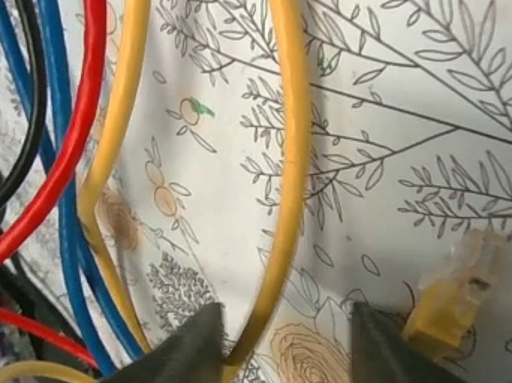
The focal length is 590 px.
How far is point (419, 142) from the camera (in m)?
0.12
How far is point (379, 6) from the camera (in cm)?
11.1
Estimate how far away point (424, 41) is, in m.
0.11
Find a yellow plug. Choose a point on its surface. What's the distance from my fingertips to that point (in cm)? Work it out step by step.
Where the fingertips would meet: pixel (285, 317), depth: about 14.9 cm
Yellow plug: pixel (461, 283), depth: about 12.2 cm
Ahead = object depth - fingertip depth = 12.2 - 14.9 = -2.7 cm
Right of the fingertips: about 3.7 cm
Down from the fingertips: about -1.0 cm
Distance = sqrt(ahead^2 + right^2 + down^2) = sqrt((-2.7)^2 + 3.7^2 + (-1.0)^2) = 4.7 cm
